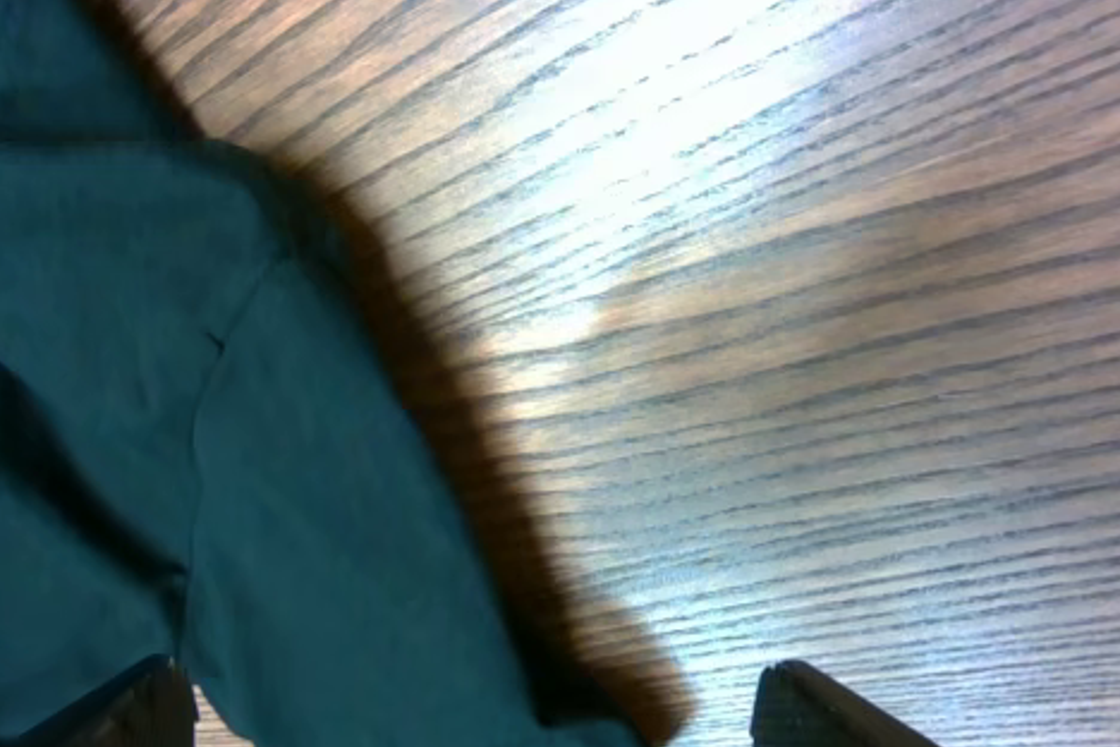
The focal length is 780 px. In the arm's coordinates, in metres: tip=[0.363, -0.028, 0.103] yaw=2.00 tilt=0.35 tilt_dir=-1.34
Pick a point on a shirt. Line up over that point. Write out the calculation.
Shirt: pixel (3, 420)
Going straight down, the gripper lands at: (628, 407)
Offset right in the picture ~ -0.199 m
Offset up in the picture ~ -0.026 m
Picture right, in the arm's axes = (cos(yaw), sin(yaw)) = (cos(2.00), sin(2.00)) = (-0.416, 0.909)
Picture up, in the arm's axes = (-sin(yaw), cos(yaw)) = (-0.909, -0.416)
Move = offset right * picture right + offset up * picture up = -0.199 * (-0.416, 0.909) + (-0.026) * (-0.909, -0.416) = (0.106, -0.170) m
New position = tip + move = (0.363, -0.028) + (0.106, -0.170) = (0.469, -0.198) m
Length of the move = sqrt(0.106**2 + (-0.170)**2) = 0.200 m
Lined up before the move (within 0.02 m)? 0.200 >= 0.02, so no
